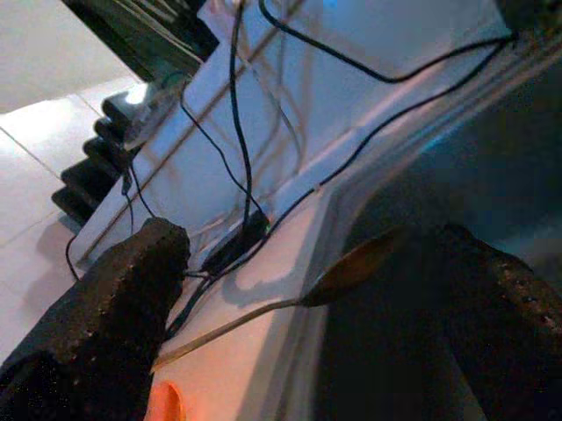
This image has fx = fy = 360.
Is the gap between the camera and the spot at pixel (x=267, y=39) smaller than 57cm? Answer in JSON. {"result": true}
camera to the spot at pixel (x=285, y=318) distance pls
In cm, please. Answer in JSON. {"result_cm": 30.4}
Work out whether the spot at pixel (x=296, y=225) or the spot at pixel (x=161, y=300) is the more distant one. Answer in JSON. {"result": "spot at pixel (x=296, y=225)"}
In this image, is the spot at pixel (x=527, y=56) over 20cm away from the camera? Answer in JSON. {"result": true}
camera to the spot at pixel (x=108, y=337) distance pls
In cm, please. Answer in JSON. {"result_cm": 6.2}
